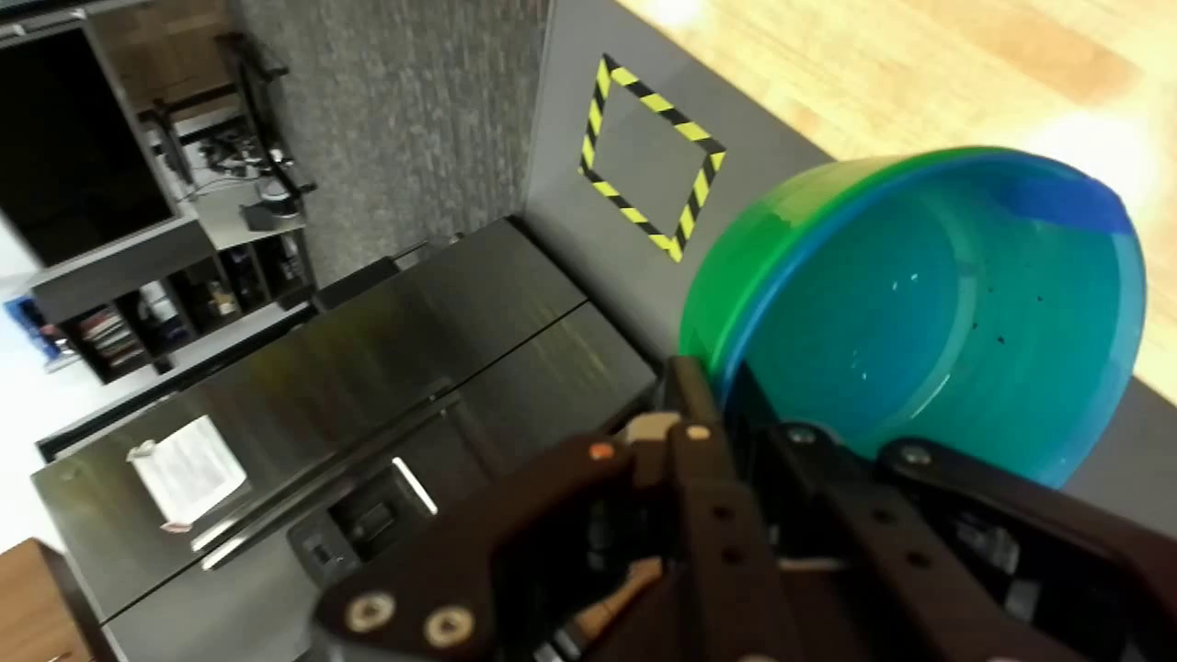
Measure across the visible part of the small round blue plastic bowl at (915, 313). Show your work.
Real size: about 11.8 cm
Opposite edges: (699, 267), (1141, 335)
Size in the image = sqrt((1141 - 699)^2 + (335 - 267)^2) = 447 px
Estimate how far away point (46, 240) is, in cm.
380.8
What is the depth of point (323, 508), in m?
1.902
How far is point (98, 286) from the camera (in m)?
4.053
